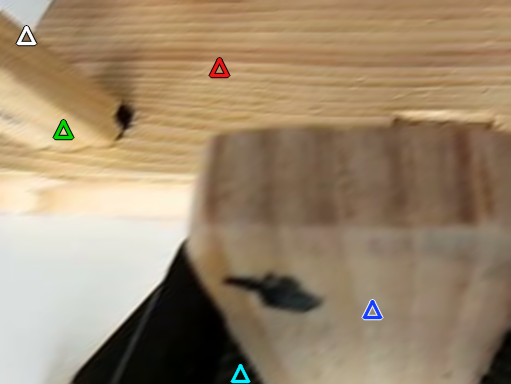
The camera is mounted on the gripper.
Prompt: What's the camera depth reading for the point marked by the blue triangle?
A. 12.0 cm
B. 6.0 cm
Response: B

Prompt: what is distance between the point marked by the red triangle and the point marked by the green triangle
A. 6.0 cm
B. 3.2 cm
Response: A

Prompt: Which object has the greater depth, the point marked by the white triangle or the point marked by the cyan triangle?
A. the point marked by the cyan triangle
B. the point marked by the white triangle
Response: B

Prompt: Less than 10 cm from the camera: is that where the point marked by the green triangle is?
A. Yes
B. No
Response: B

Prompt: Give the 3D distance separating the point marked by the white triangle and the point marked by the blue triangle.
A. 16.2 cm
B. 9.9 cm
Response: A

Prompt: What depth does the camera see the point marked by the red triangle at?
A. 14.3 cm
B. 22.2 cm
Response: B

